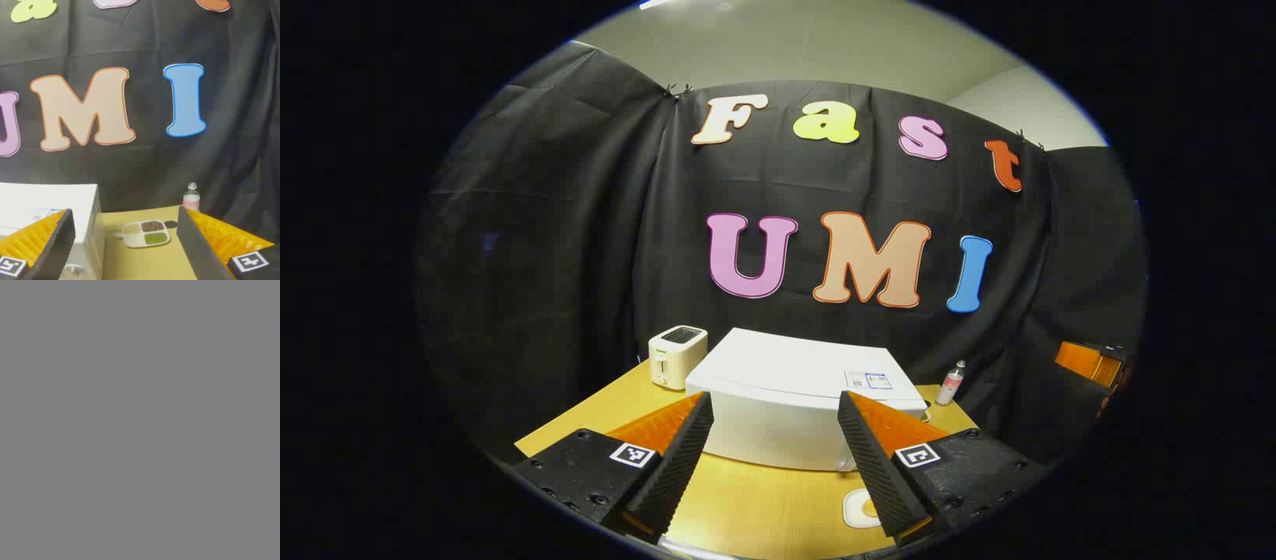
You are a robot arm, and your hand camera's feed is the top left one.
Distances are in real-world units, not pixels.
The direct distance between point (12, 171) and point (165, 15) works out to 92.4 cm.
Point (97, 67) and point (146, 108) sit about 23.6 cm from each other.
Looking through the camera, point (165, 15) is about 62.3 cm away.
Comparing point (97, 67) and point (21, 205), the smaller distance from the camera belongs to point (21, 205).
Point (146, 108) lies at roughly 71.2 cm from the camera.
Along the camera's viewing axis, point (209, 212) is 86.7 cm out.
Point (12, 171) has a depth from the camera of 73.1 cm.
